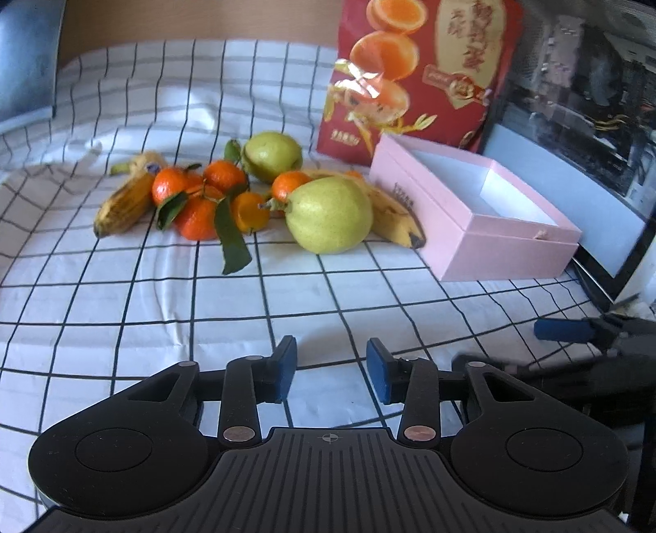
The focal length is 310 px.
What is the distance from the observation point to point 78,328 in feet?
0.473

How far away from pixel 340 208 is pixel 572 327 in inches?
7.81

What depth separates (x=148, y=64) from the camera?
32.0 cm

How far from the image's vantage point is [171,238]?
0.227 m

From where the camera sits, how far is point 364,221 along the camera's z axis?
0.222 m

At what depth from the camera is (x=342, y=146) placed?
416mm

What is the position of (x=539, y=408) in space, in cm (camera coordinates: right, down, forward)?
(5.5, 3.6, 6.0)

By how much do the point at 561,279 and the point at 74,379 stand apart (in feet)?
1.548

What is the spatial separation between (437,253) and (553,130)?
0.375 meters

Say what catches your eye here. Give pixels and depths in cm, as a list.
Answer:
- smaller pear (271, 156): 29.2 cm
- spotted banana (394, 213): 26.4 cm
- large pear (328, 215): 21.3 cm
- checked tablecloth (123, 312): 16.4 cm
- tangerines (197, 197): 21.2 cm

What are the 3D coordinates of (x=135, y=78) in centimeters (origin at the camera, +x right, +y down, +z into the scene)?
(-27.1, -26.9, 30.3)

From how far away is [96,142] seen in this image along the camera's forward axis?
295 mm

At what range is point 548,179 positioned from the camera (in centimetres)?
33.7

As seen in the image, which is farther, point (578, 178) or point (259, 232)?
point (578, 178)

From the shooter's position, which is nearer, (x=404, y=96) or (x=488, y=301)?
(x=488, y=301)

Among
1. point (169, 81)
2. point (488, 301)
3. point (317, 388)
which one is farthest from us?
point (169, 81)

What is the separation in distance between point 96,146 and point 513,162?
0.602 metres

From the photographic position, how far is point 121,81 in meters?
0.290
